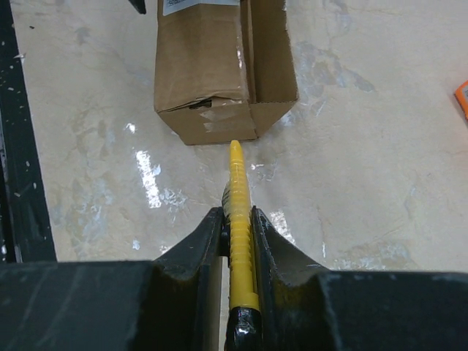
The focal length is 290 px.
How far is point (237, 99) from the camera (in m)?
0.204
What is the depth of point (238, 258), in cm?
10.6
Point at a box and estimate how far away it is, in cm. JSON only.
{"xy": [224, 80], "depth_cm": 20.5}
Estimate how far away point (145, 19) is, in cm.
31.8
